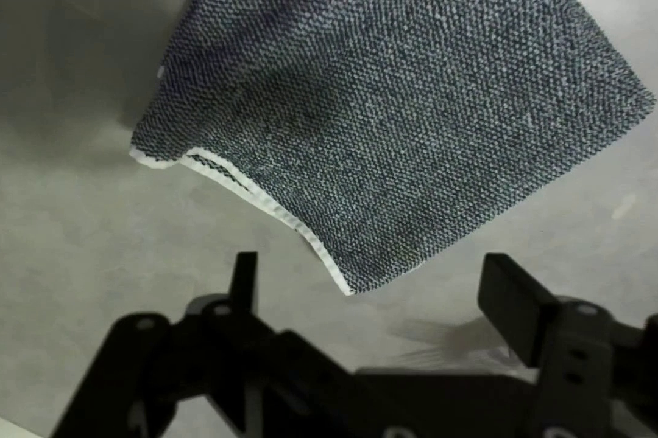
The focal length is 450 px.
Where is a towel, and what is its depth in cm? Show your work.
Pixel: (382, 114)
Endpoints: (131, 147), (604, 147)
Size in the image = 604 - 131 = 473 px
Physical size ≈ 28.6 cm
Depth = focal length × physical size / size in the image = 450 × 28.6 / 473 = 27.2 cm
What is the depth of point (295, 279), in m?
0.397
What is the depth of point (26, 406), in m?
0.536
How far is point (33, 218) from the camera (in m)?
0.373
